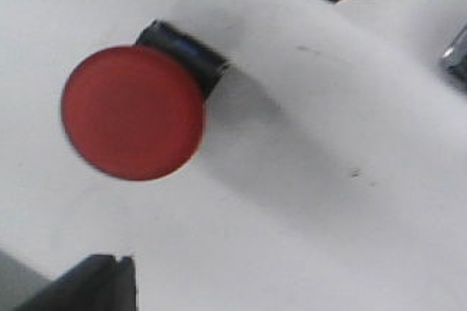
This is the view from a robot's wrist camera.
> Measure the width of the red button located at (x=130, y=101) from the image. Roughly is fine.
4 centimeters
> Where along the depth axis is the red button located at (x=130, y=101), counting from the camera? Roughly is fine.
19 centimeters
